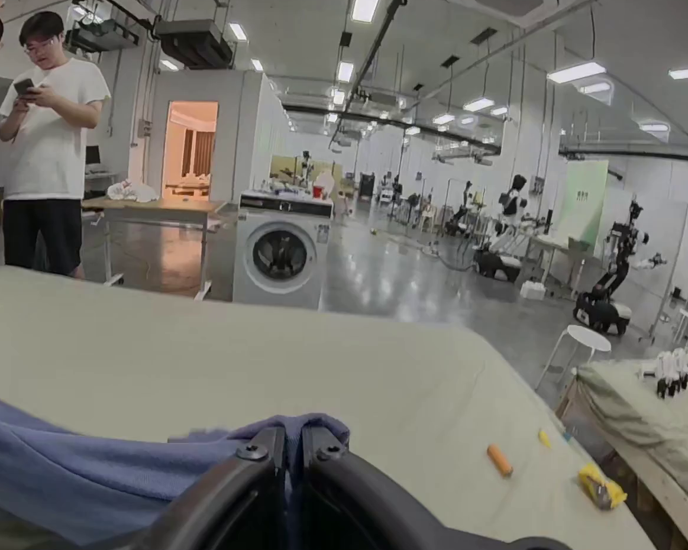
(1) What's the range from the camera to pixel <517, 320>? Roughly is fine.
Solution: Roughly 3.04 meters.
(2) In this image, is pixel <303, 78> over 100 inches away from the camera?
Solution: Yes.
